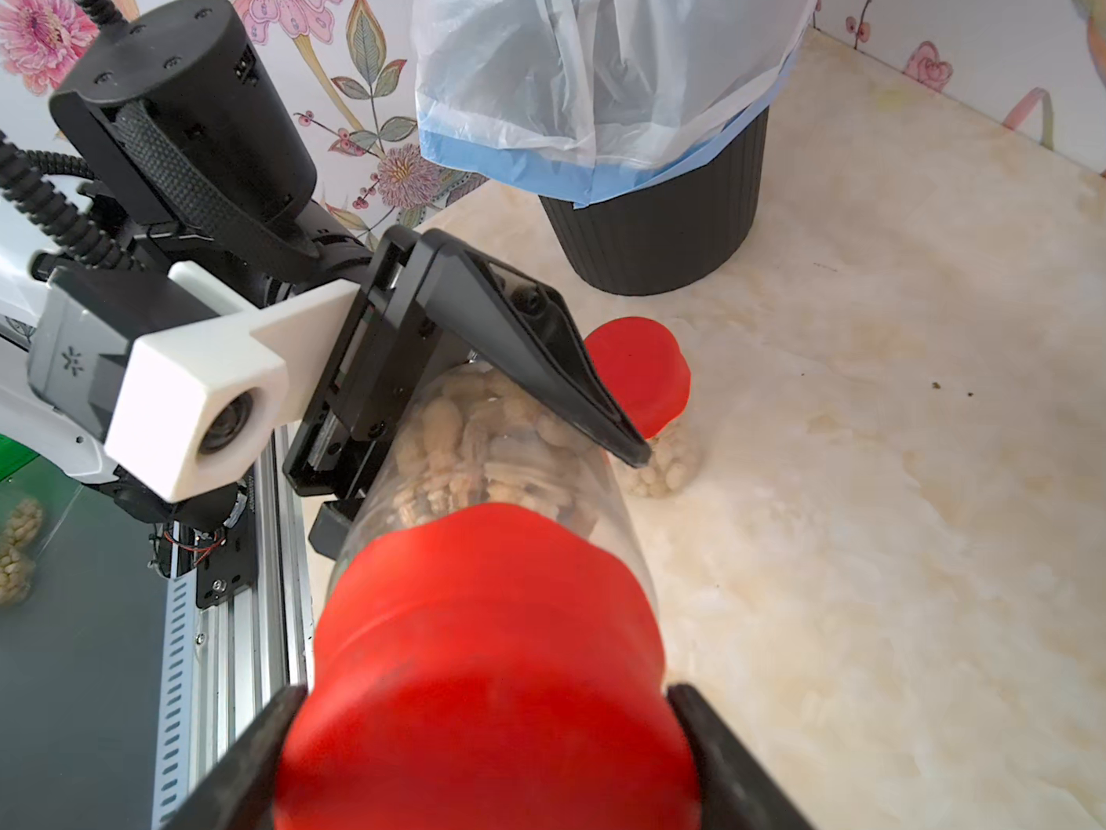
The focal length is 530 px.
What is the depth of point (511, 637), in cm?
7.4
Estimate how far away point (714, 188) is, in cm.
39.9
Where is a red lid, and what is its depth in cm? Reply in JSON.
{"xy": [486, 780], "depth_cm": 7.2}
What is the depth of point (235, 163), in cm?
17.5
